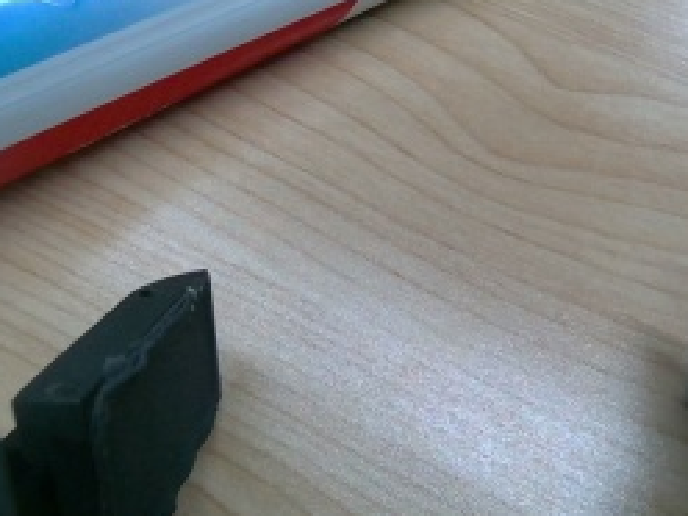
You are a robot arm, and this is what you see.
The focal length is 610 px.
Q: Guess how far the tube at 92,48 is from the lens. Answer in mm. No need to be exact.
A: 116 millimeters
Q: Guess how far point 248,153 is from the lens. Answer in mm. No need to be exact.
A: 132 millimeters
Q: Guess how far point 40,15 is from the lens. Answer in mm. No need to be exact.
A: 112 millimeters
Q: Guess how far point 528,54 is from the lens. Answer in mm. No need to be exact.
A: 139 millimeters
